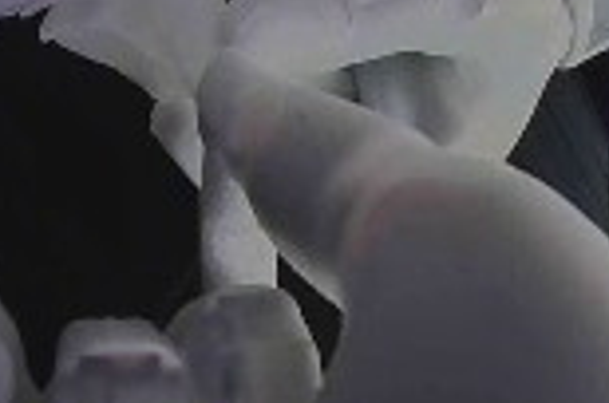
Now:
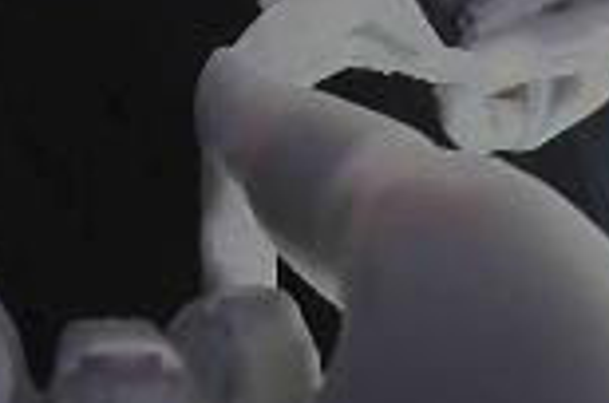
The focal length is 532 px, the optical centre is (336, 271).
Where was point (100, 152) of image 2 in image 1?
[32, 206]
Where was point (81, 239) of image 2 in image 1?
[16, 296]
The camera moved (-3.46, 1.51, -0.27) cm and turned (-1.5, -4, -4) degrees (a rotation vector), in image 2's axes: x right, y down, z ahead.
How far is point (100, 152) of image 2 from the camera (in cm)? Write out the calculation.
Same point in image 1: (32, 206)
Lens distortion: too large to triangulate
Estimated depth ≈ 63.6 cm
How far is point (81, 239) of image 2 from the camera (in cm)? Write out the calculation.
Same point in image 1: (16, 296)
Lens distortion: too large to triangulate
Estimated depth ≈ 60.6 cm
